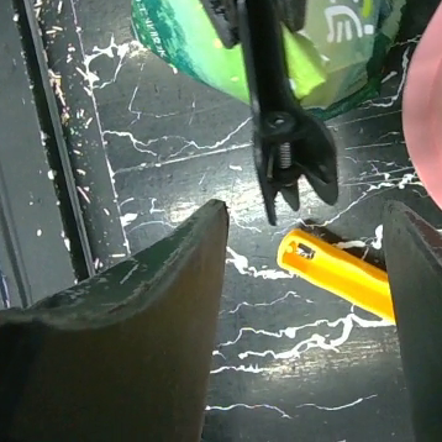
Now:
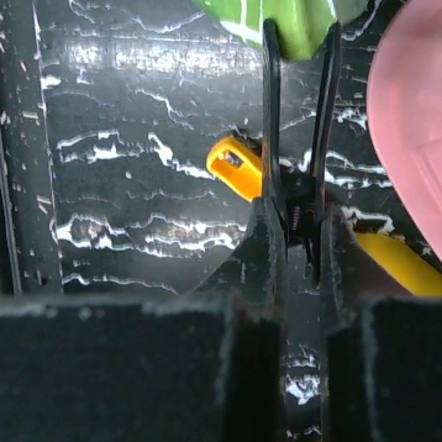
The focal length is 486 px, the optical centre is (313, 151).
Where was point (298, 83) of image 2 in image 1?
[350, 161]
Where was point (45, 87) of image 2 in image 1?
[124, 223]
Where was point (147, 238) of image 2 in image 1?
[240, 355]
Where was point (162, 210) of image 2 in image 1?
[249, 321]
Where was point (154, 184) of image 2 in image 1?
[237, 295]
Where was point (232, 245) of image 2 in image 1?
[326, 344]
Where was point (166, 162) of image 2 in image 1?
[242, 270]
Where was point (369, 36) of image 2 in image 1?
hidden
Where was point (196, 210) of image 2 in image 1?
[282, 314]
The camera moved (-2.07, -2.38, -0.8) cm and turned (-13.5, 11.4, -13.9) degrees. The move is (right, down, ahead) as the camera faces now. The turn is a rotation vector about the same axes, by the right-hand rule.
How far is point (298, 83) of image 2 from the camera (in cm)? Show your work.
In image 1: (350, 161)
Lens distortion: small
Without the rotation = (350, 161) rotated by (13.5, -11.4, 13.9) degrees = (264, 42)
Shift in y = 42 - 83 = -41 px
Pixels from centre = 42 - 151 = -109 px
Depth = (focal length × move down - pixels from centre × move ahead) / shift = (486 × (-2.38) - (-109) × (-0.8)) / (-41) = (-1156.68 - 87.2) / (-41) = -1243.88 / (-41) = 30.3 cm
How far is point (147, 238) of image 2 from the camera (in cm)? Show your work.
In image 1: (240, 355)
Lens distortion: small
Without the rotation = (240, 355) rotated by (13.5, -11.4, 13.9) degrees = (111, 204)
Shift in x = 111 - 147 = -36 px
Pixels from centre = 111 - 313 = -202 px
Depth = (focal length × move right - pixels from centre × move ahead) / shift = (486 × (-2.07) - (-202) × (-0.8)) / (-36) = (-1006.02 - 161.6) / (-36) = -1167.62 / (-36) = 32.4 cm
